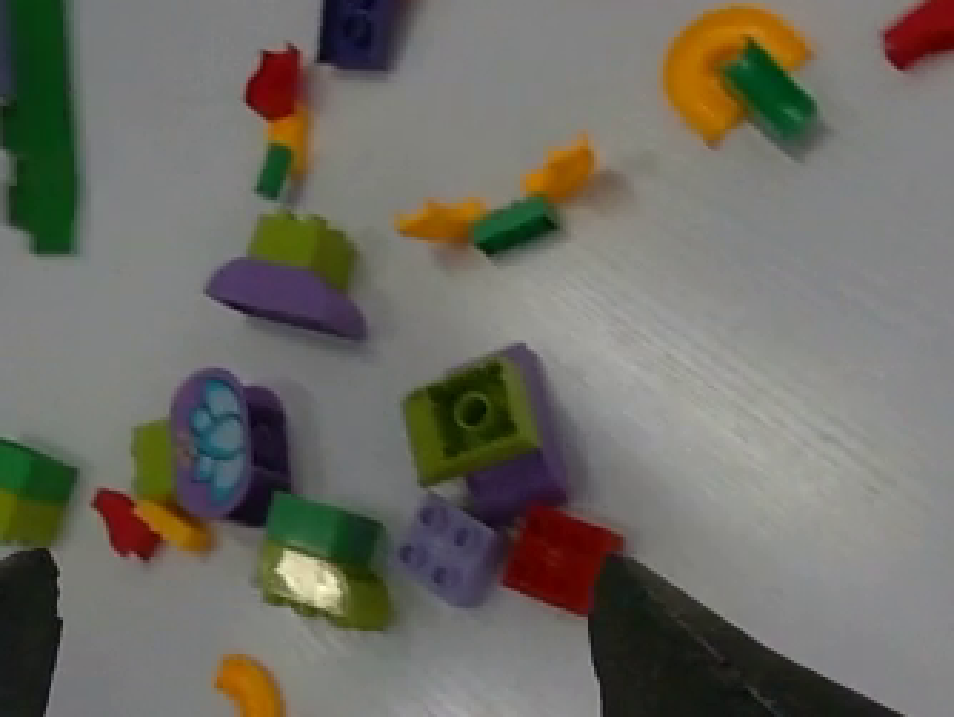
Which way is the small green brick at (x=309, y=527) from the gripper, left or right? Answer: Left
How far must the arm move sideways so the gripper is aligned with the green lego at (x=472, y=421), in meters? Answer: 0.04m right
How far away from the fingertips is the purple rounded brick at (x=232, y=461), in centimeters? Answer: ~30cm
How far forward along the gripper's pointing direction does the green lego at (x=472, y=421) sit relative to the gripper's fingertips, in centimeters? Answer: ~18cm
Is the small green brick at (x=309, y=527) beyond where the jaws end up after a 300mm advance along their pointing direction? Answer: No
